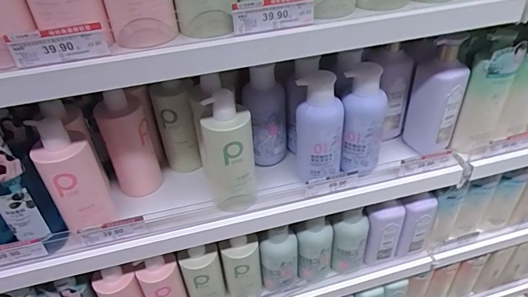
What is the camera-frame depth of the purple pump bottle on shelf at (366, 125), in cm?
69.2
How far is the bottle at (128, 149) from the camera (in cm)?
69.6
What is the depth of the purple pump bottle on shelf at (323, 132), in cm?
67.8
